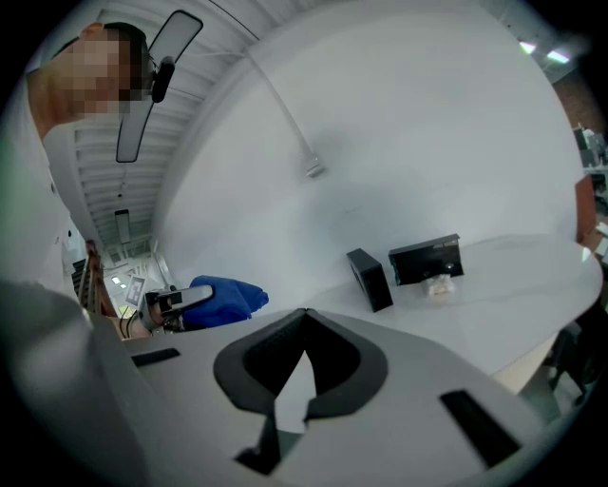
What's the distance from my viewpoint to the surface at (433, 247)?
The distance from the camera to the surface at (433, 247) is 0.364 m.

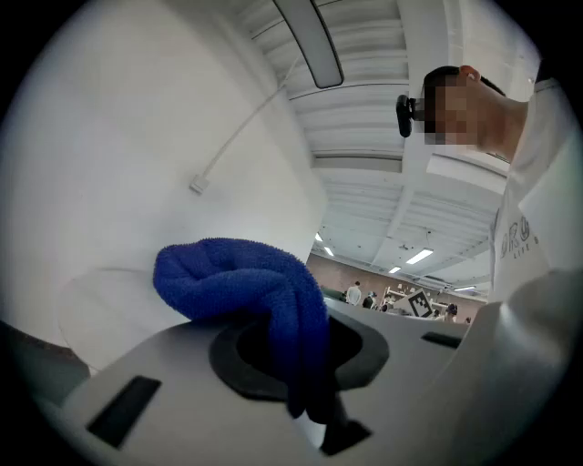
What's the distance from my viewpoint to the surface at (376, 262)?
The distance from the camera to the surface at (376, 262) is 4.304 m.

